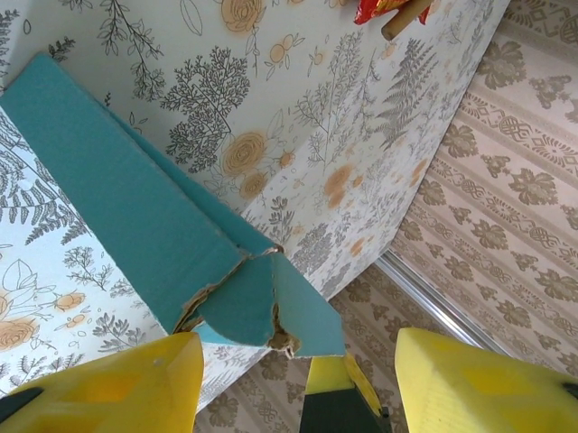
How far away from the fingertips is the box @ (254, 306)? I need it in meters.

0.016

